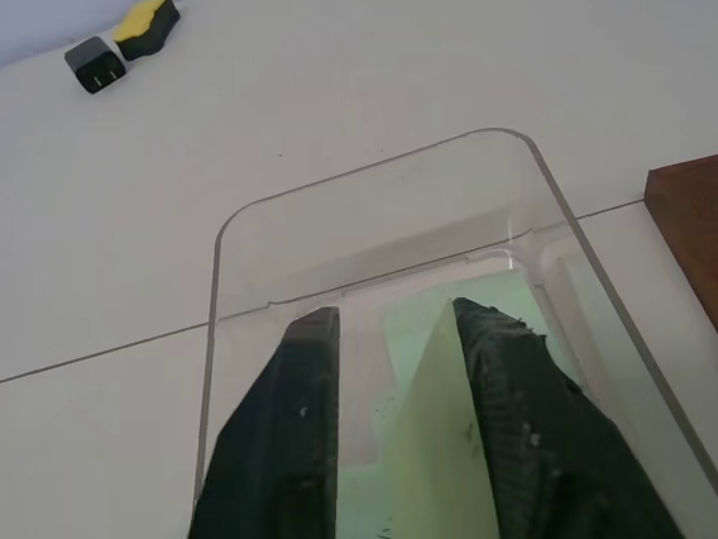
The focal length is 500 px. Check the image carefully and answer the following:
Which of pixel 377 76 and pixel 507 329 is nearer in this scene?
pixel 507 329

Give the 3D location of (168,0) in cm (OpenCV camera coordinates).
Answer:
(-17.6, -24.9, 46.0)

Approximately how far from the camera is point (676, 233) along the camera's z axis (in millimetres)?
174

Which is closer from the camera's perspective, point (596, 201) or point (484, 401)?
point (484, 401)

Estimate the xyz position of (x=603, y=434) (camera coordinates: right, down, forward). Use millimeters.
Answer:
(31, 21, 62)

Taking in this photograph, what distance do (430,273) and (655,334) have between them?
0.281 ft

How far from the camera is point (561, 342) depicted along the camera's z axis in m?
0.173

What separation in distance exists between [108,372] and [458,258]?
16.8 cm

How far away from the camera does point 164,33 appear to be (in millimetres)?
447

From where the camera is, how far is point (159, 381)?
21.7cm

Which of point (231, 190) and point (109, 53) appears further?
point (109, 53)

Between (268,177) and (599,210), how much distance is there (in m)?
0.167

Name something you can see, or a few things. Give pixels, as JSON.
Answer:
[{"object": "clear box", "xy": [369, 175]}, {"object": "green note", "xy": [440, 454]}]

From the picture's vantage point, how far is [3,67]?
51.8cm

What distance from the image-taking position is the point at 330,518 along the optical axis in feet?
0.204

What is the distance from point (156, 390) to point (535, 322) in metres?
0.160

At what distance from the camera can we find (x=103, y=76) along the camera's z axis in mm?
422

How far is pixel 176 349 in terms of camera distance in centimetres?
22.5
